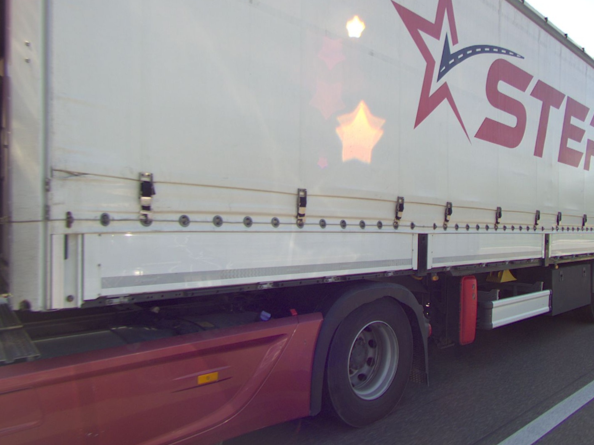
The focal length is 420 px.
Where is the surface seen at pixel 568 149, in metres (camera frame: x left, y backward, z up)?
(-3.68, -5.52, 0.95)

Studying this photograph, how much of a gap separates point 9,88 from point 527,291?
19.4 ft

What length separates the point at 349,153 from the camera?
297cm

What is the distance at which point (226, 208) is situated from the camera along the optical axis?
7.85 feet

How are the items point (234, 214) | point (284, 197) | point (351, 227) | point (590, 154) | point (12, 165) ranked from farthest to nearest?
point (590, 154) → point (351, 227) → point (284, 197) → point (234, 214) → point (12, 165)

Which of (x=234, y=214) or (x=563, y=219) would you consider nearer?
(x=234, y=214)

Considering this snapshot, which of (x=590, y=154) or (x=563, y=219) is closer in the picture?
(x=563, y=219)

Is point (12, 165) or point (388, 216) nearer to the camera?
point (12, 165)

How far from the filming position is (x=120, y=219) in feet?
6.77

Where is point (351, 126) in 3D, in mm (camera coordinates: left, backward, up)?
(-386, -2960, 653)

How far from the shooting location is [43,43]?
1853 millimetres

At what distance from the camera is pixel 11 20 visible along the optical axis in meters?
1.80

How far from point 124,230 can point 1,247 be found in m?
0.49

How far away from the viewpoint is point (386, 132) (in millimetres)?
3203

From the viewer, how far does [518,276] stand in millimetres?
5502

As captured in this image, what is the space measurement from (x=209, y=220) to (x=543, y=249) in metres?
4.48

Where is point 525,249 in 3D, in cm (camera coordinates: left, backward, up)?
(-265, -474, -31)

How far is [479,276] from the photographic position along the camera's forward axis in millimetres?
5254

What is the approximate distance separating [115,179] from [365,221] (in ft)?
5.82

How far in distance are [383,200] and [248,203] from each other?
1.22 meters

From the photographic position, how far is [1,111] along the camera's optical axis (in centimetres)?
176

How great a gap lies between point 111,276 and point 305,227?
4.04 feet

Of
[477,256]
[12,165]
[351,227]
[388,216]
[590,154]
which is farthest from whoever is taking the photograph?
[590,154]
